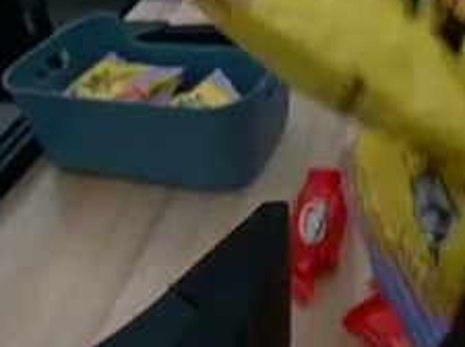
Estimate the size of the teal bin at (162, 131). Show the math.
Actual size ≈ 21.4 cm
Edge pixels: (9, 68), (276, 144)
Size in the image = √((276 - 9)² + (144 - 68)²) = 278 px
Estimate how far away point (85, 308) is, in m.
0.40
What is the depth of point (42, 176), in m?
0.52
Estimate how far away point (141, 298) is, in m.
0.40
